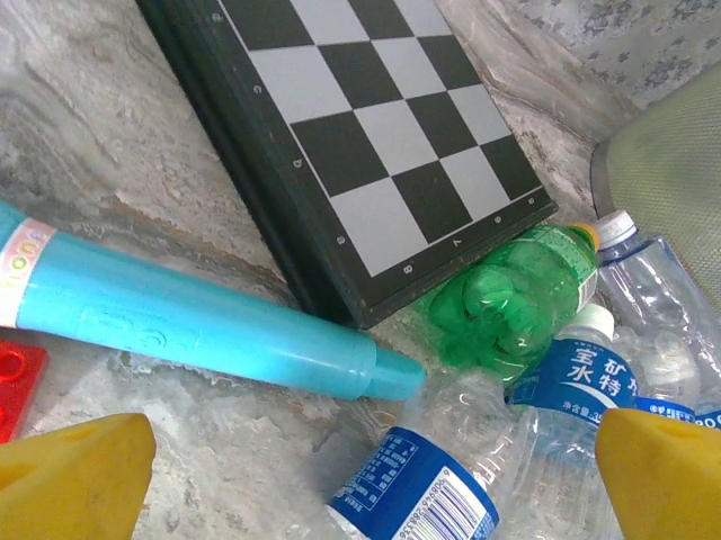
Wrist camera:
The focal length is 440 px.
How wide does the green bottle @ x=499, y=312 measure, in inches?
About 2.3 in
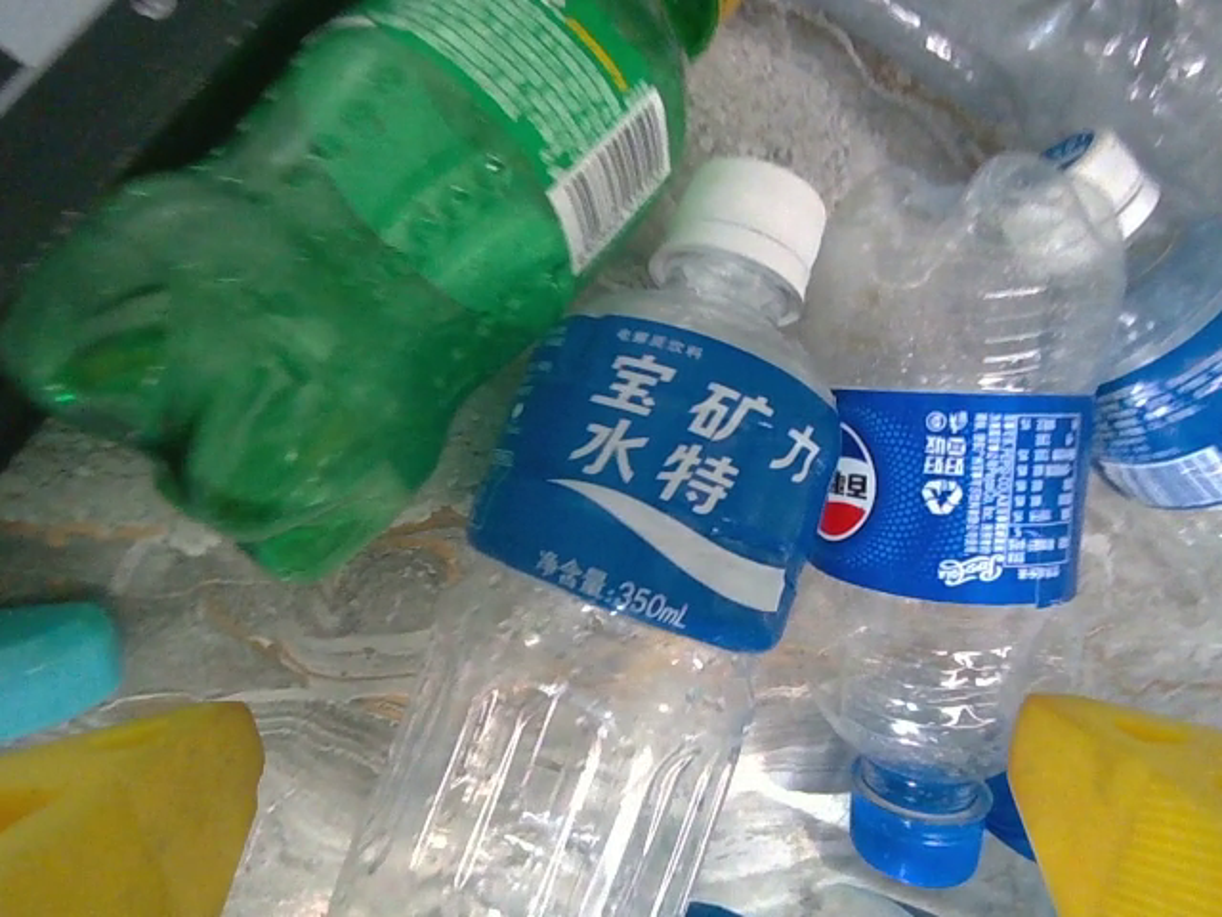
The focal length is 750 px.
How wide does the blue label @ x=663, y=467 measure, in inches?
About 2.3 in
